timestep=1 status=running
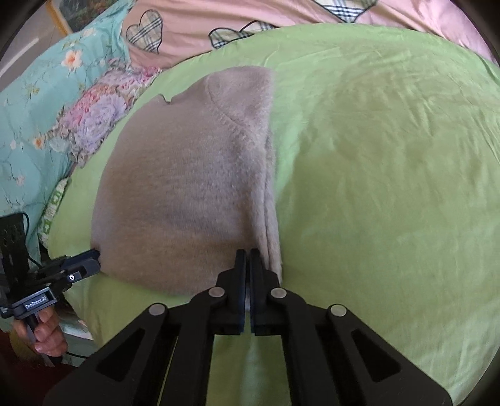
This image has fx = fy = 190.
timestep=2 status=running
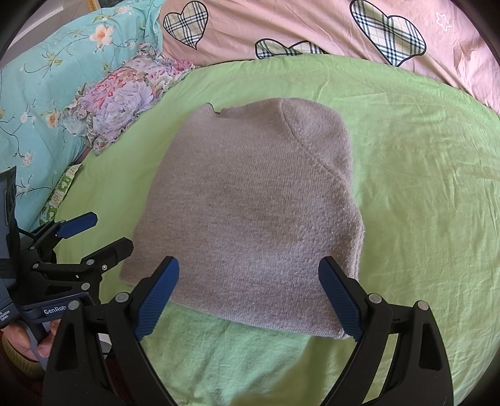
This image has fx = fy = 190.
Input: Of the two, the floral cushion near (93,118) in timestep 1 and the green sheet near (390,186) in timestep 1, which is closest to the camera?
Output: The green sheet is nearer the lens.
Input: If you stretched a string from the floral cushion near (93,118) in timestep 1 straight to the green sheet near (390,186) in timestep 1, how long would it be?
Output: About 734 millimetres apart.
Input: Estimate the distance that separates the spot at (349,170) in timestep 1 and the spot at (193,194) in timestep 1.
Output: Roughly 117 millimetres.
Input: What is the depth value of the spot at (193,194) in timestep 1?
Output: 128 millimetres.
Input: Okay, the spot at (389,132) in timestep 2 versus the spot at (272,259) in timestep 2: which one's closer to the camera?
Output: That would be the spot at (272,259) in timestep 2.
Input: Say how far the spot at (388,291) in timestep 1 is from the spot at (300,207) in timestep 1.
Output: It's about 85 millimetres.
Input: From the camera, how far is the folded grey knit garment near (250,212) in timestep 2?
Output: The folded grey knit garment near (250,212) in timestep 2 sits about 156 millimetres away.
